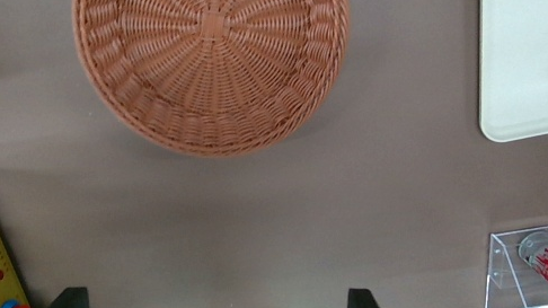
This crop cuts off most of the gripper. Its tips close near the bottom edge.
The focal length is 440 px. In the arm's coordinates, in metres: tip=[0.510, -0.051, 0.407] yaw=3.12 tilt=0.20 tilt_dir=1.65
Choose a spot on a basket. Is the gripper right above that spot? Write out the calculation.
Basket: pixel (212, 14)
Where the gripper would land: (235, 82)
Offset right in the picture ≈ -0.025 m
Offset up in the picture ≈ 0.078 m
Picture right, in the arm's axes = (cos(yaw), sin(yaw)) = (cos(3.12), sin(3.12)) = (-1.000, 0.022)
Picture up, in the arm's axes = (-sin(yaw), cos(yaw)) = (-0.022, -1.000)
Move = offset right * picture right + offset up * picture up = -0.025 * (-1.000, 0.022) + 0.078 * (-0.022, -1.000) = (0.023, -0.079) m
New position = tip + move = (0.510, -0.051) + (0.023, -0.079) = (0.533, -0.130) m
Length of the move = sqrt(0.023^2 + (-0.079)^2) = 0.082 m
Lined up (within 0.02 m)? 0.082 >= 0.02, so no
